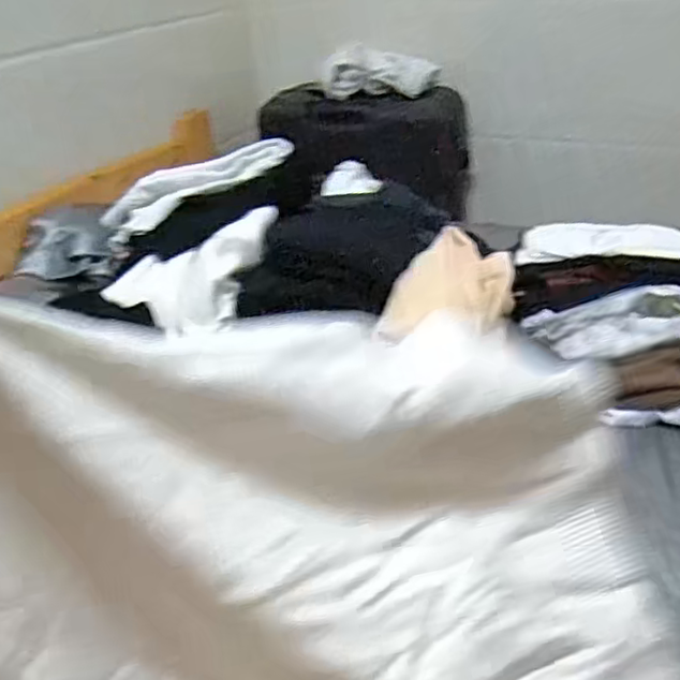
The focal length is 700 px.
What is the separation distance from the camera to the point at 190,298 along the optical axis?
1009 mm

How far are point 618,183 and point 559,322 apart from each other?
87.1 centimetres

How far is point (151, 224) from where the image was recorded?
3.721ft

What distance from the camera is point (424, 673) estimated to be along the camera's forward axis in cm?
43.4

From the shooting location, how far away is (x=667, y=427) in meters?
0.875

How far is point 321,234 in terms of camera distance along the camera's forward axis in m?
1.120

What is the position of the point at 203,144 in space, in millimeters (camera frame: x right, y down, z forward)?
(-305, -437, 1558)

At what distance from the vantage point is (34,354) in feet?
1.123

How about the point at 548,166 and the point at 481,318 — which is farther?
the point at 548,166

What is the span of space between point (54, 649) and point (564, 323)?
2.682 feet

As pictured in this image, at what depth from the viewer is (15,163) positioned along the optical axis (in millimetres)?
1643

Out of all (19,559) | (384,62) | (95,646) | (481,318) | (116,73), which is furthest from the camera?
(116,73)

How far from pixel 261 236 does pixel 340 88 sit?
72.9cm

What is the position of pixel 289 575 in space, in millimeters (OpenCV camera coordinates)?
(-30, 138, 409)

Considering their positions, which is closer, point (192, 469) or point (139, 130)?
point (192, 469)

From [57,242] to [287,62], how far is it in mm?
977

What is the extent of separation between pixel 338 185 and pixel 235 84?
63.0 cm

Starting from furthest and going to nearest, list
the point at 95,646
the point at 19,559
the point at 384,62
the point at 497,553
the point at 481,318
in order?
the point at 384,62
the point at 481,318
the point at 497,553
the point at 95,646
the point at 19,559

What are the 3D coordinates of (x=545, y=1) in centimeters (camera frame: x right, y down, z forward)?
(48.6, -80.2, 165.3)

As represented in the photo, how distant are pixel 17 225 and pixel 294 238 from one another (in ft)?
1.660

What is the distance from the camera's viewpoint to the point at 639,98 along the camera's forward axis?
1.615 metres

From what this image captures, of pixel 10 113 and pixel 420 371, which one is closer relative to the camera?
pixel 420 371

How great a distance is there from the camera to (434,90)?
1.735 metres
